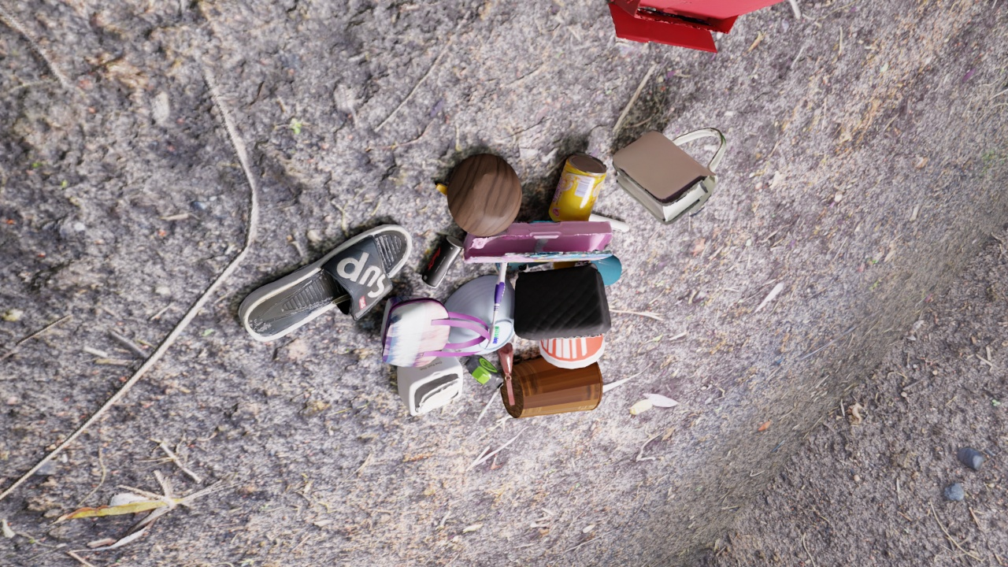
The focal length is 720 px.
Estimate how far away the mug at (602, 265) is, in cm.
128.9
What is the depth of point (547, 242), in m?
1.09
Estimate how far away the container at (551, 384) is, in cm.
142.7
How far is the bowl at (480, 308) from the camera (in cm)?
123.4
